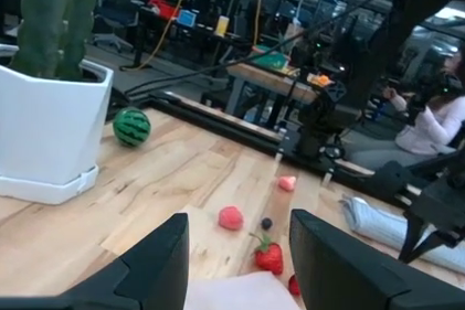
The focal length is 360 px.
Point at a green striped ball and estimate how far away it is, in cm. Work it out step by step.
Location: (130, 123)
Edges: (117, 113), (145, 141)
Span in pixels = sqrt((145 - 117)^2 + (141 - 113)^2) = 40 px
Physical span ≈ 6.2 cm
Depth = focal length * physical span / span in pixels = 360 * 6.2 / 40 = 55.8 cm
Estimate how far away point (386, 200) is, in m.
0.718
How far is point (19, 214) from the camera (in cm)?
36.4
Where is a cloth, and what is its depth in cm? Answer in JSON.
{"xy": [373, 223], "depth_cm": 56.2}
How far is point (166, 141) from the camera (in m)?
0.658
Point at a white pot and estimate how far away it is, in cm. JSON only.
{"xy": [40, 116], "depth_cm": 34.2}
